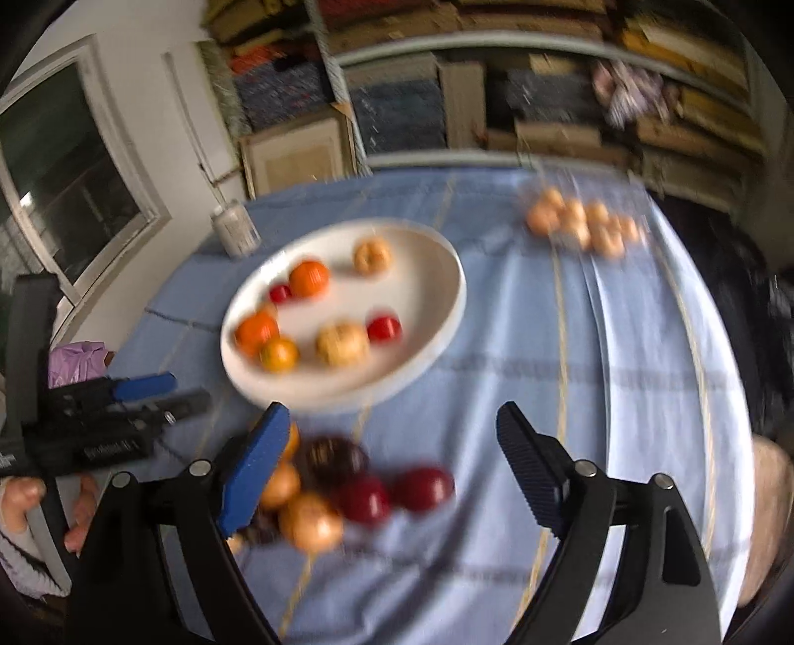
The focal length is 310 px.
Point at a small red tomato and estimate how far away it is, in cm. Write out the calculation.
Pixel: (384, 328)
Opposite edges: (366, 328), (401, 328)
Apparent span = 401 - 366 = 35 px
Physical span ≈ 2.9 cm
Distance from the camera = focal length · physical span / apparent span = 310 · 2.9 / 35 = 25.7 cm
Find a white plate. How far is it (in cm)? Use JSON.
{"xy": [423, 285], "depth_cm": 31.0}
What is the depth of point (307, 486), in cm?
20.4
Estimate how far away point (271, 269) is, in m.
0.361
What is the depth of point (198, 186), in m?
1.167
